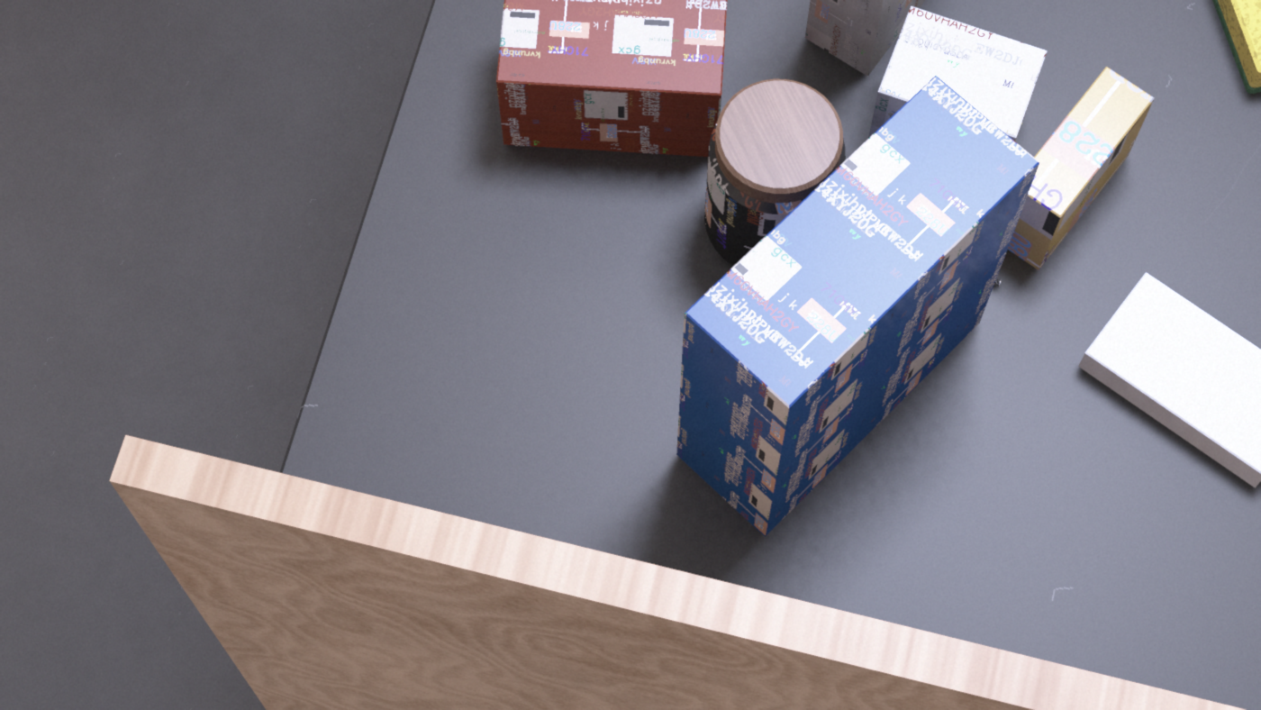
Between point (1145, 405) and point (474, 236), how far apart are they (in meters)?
0.35

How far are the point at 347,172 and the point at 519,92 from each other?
952mm

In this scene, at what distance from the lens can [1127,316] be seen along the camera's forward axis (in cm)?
117.2

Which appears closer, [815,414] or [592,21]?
[815,414]

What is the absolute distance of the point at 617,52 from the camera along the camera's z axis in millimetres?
1168

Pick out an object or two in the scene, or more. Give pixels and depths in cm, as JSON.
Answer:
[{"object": "box", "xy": [1079, 163], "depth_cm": 115.1}]

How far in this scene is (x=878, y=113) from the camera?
1.18m

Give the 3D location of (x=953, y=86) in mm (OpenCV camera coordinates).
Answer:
(162, -135, 1162)

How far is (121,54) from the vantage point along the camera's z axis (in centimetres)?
214.6

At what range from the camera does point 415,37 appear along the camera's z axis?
2152mm

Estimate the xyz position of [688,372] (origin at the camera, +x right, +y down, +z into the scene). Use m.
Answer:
(0.026, 0.008, 1.048)

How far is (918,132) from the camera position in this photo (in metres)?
1.02

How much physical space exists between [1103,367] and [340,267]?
1.04 metres

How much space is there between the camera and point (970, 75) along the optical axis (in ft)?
3.82

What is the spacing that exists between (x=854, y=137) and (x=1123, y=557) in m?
0.26

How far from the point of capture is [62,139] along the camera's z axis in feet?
6.94

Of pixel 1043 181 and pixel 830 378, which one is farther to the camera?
pixel 1043 181
